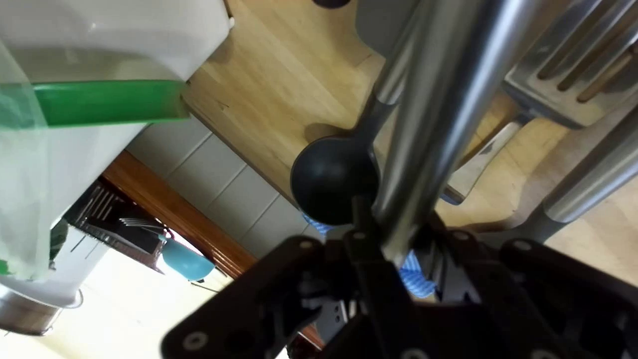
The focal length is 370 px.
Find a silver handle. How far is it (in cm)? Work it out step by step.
Position in the image: (608, 167)
Edge pixels: (586, 156), (618, 187)
Size in the image = √((618 − 586)² + (187 − 156)²) = 45 px
True size ≈ 1.9 cm
Distance from the camera = focal length × true size / size in the image = 370 × 1.9 / 45 = 15.6 cm
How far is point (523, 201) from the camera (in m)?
0.251
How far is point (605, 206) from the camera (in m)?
0.208
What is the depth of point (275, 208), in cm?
65.6
